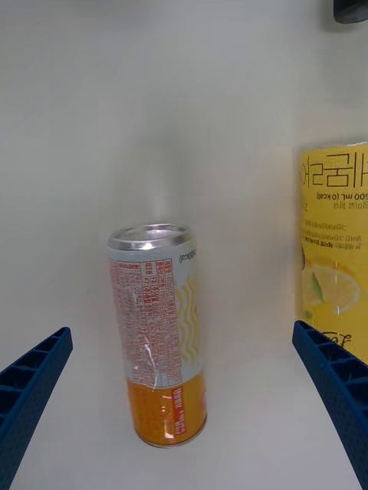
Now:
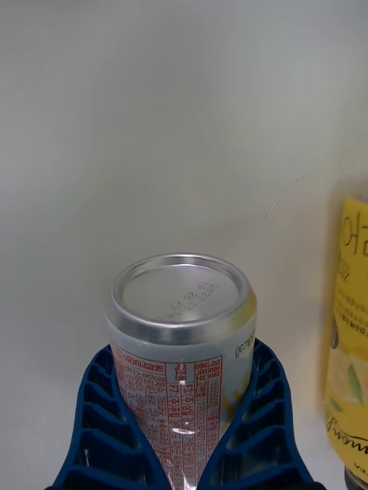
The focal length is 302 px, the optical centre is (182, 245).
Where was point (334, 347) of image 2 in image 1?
[303, 268]
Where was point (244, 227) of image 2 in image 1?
[231, 172]
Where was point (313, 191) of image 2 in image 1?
[279, 149]
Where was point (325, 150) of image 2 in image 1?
[285, 120]
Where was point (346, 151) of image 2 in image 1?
[300, 122]
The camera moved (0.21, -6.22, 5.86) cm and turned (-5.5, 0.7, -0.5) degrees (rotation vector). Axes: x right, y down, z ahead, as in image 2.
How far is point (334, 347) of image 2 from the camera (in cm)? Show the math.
Same point in image 1: (303, 268)
Lens distortion: small
Corrected for the turn = (303, 268) rotated by (5.5, -0.7, 0.5) degrees = (298, 240)
Parallax in y = 240 - 347 = -107 px
Pixels from centre = 240 - 245 = -5 px
Depth = (focal length * move down - pixels from centre * move ahead) / parallax = (302 * (-6.22) - (-5) * 5.86) / (-107) = (-1878.44 - (-29.3)) / (-107) = -1849.14 / (-107) = 17.3 cm
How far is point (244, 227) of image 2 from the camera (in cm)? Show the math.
Same point in image 1: (231, 172)
Lens distortion: small
Corrected for the turn = (231, 172) rotated by (5.5, -0.7, 0.5) degrees = (229, 141)
Parallax in y = 141 - 227 = -86 px
Pixels from centre = 141 - 245 = -104 px
Depth = (focal length * move down - pixels from centre * move ahead) / parallax = (302 * (-6.22) - (-104) * 5.86) / (-86) = (-1878.44 - (-609.44)) / (-86) = -1269 / (-86) = 14.8 cm
